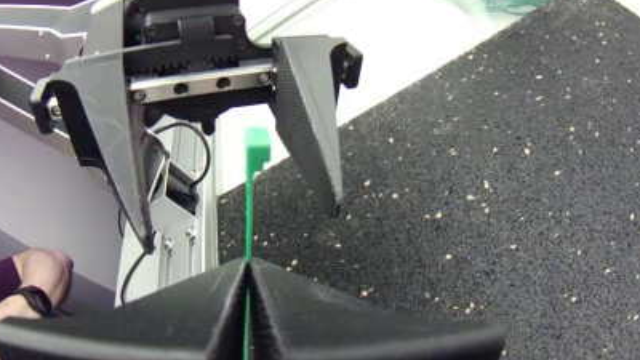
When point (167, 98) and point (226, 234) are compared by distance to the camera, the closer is point (167, 98).
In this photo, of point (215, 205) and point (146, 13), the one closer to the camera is point (146, 13).
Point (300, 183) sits 41.0 centimeters from the camera.
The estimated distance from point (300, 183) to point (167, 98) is 26.7 centimeters.
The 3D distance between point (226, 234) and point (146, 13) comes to 31.8 centimeters.
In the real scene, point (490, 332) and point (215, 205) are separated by 44.6 centimeters, point to point.
